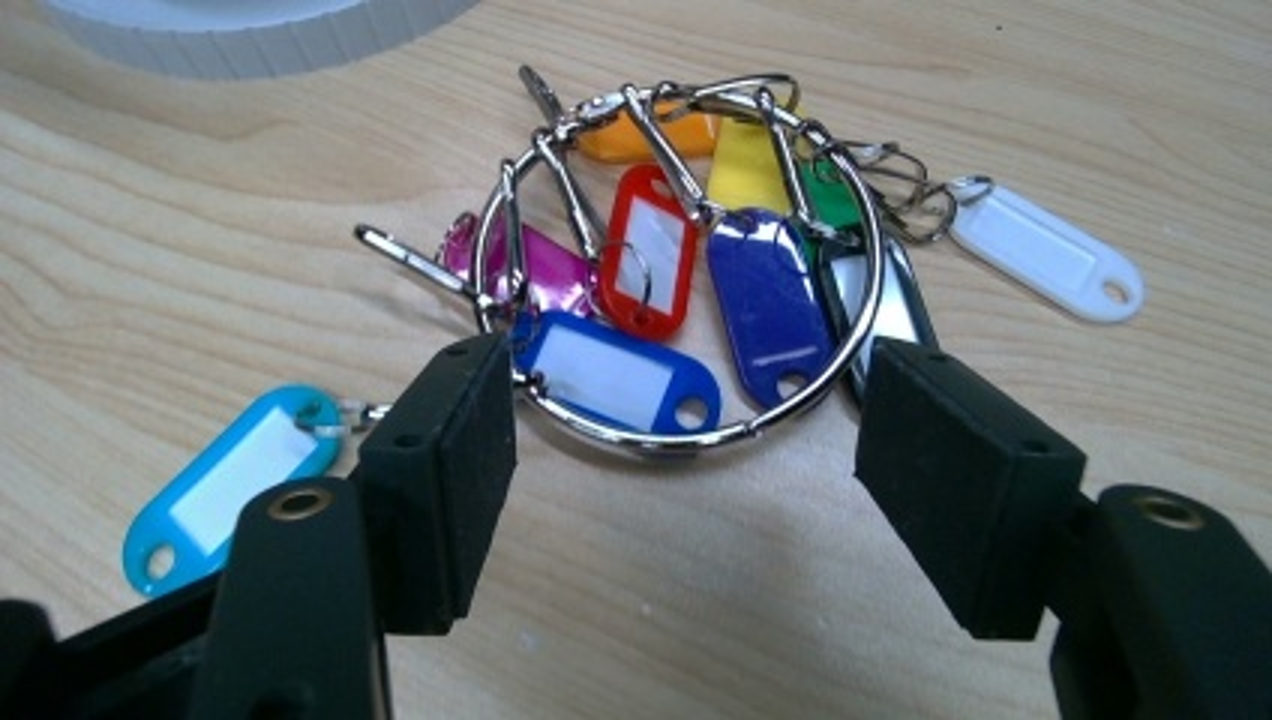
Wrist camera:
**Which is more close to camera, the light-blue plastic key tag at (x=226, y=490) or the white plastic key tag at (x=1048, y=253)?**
light-blue plastic key tag

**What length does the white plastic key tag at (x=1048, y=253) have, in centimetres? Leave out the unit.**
4.7

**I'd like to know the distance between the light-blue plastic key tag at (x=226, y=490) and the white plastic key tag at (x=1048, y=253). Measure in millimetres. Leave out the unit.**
188

